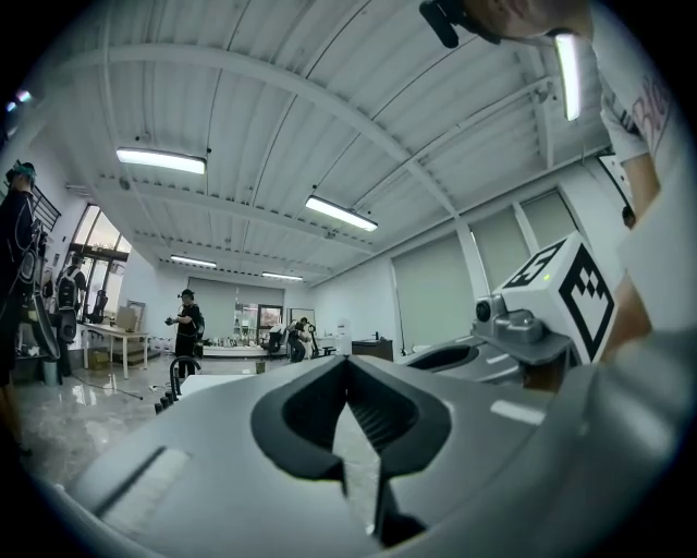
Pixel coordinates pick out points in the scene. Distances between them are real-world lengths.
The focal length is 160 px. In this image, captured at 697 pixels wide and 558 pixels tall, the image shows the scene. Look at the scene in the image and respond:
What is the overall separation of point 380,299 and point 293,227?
89.49 inches

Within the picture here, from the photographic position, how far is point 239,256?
3.530 m

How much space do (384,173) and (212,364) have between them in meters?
5.574

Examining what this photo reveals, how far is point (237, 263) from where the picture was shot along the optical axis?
4.026 metres

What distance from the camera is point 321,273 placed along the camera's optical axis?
471.2cm

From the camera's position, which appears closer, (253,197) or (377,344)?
(253,197)

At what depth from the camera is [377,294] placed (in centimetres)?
362.1

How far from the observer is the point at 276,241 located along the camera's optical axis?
3.253m

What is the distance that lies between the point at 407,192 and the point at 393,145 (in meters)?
0.905

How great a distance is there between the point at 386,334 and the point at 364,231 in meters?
2.128

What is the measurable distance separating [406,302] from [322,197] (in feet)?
7.947

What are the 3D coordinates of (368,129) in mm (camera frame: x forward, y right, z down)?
(1126, 180, -1309)

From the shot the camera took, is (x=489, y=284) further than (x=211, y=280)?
No

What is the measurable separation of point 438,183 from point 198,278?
21.042ft

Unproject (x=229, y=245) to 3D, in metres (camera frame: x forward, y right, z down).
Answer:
(3.196, -2.656, -0.773)

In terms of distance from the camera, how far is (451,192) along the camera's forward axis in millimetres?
2041

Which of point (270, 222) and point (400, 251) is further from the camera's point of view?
point (400, 251)

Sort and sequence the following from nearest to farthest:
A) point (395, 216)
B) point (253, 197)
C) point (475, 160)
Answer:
point (475, 160)
point (253, 197)
point (395, 216)

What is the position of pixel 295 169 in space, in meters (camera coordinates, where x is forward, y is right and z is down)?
(1.674, -0.611, -1.299)

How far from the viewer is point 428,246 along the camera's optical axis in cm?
291.4

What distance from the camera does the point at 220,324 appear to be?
435.9 centimetres

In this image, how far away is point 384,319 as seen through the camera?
3372 mm

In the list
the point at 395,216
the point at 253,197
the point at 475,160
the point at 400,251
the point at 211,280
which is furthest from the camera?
the point at 211,280
